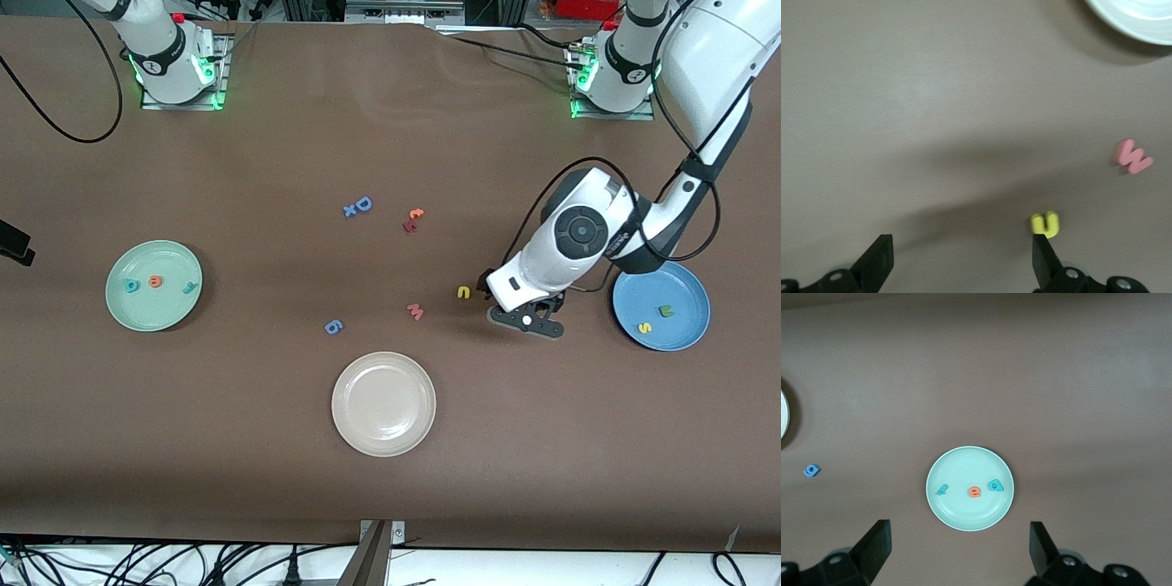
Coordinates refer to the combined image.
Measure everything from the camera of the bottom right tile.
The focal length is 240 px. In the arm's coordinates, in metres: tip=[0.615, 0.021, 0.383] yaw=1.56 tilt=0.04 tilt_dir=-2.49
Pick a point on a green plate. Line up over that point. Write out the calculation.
Green plate: at (971, 515)
Where the gripper would land: (976, 453)
Gap right in the image ≈ -0.014 m
Gap up in the image ≈ -0.151 m
Image right, in the arm's axes = (cos(yaw), sin(yaw)) = (cos(1.56), sin(1.56)) = (0.011, 1.000)
Image up, in the arm's axes = (-sin(yaw), cos(yaw)) = (-1.000, 0.011)
Move = gap right × image right + gap up × image up = -0.014 × (0.011, 1.000) + (-0.151) × (-1.000, 0.011) = (0.151, -0.016) m
Goal = tip + move = (0.615, 0.021) + (0.151, -0.016) = (0.766, 0.005) m
Length of the move = √(0.151² + (-0.016)²) = 0.152 m
Already lined up (within 0.02 m)? 0.152 ≥ 0.02, so no
